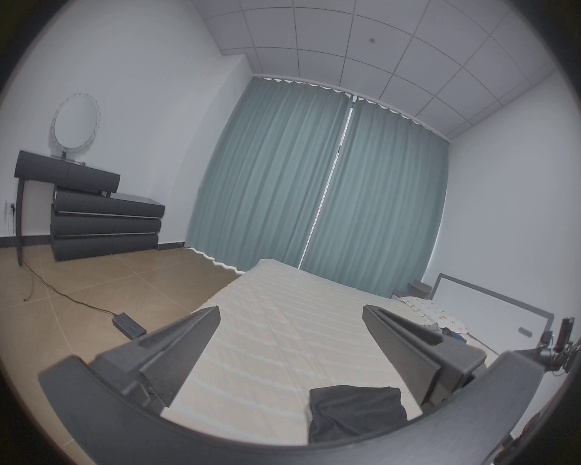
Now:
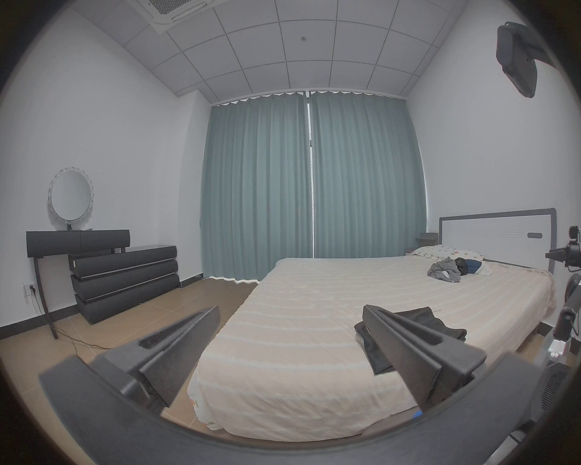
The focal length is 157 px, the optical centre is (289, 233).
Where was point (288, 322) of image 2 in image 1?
[236, 359]
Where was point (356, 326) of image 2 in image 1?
[312, 393]
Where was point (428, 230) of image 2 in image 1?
[423, 280]
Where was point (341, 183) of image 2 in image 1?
[355, 202]
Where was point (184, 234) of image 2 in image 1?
[178, 196]
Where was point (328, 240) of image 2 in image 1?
[322, 254]
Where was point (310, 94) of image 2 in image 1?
[356, 100]
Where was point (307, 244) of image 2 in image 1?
[299, 250]
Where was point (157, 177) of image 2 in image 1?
[171, 130]
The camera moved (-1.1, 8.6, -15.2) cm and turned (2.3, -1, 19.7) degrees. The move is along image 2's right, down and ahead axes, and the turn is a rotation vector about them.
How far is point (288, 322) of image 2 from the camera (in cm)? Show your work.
In image 1: (236, 359)
Lens distortion: too large to triangulate
Depth by eye ~ 48.1 cm
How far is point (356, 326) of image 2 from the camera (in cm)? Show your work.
In image 1: (312, 393)
Lens distortion: too large to triangulate
Depth by eye ~ 42.8 cm
